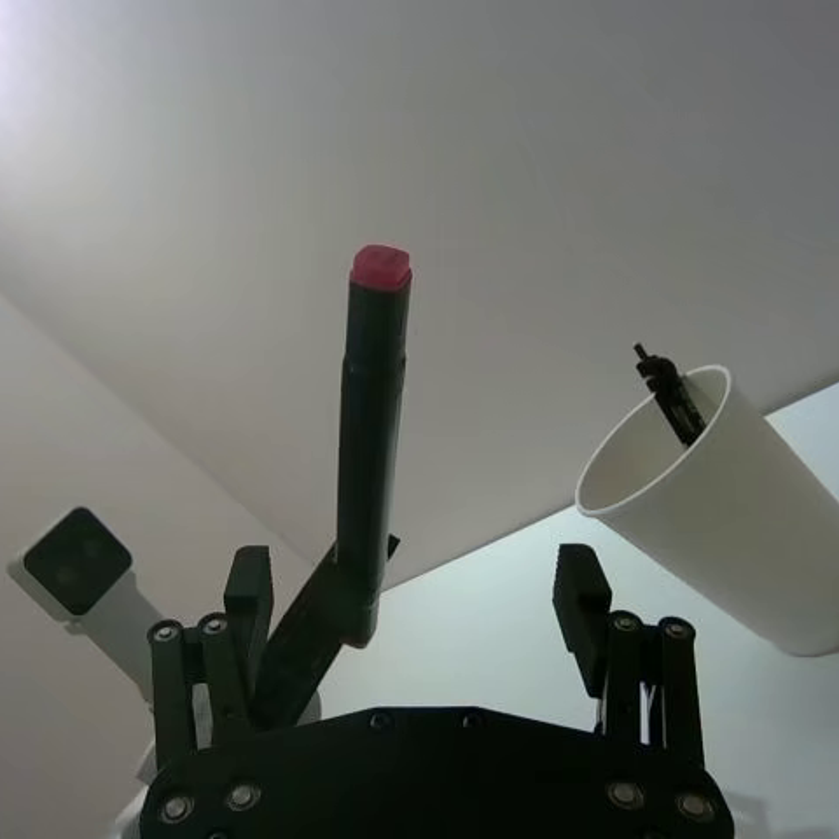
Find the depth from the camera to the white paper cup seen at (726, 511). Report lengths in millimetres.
269 mm from the camera.
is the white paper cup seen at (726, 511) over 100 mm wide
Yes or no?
no
